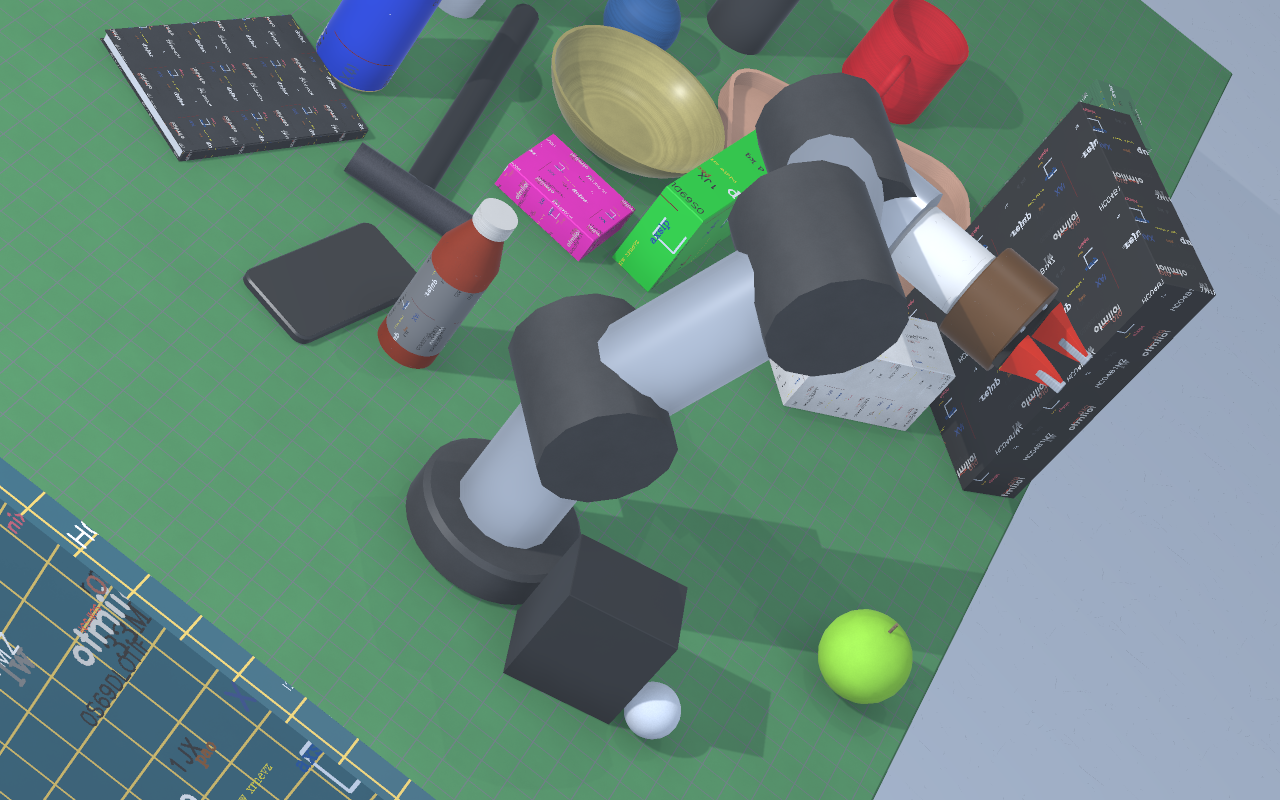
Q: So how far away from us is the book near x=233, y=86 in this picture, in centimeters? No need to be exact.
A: about 210 cm
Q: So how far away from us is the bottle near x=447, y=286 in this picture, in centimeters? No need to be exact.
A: about 196 cm
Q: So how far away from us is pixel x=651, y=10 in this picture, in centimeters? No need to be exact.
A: about 237 cm
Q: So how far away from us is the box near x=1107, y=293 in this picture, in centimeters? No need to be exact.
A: about 216 cm
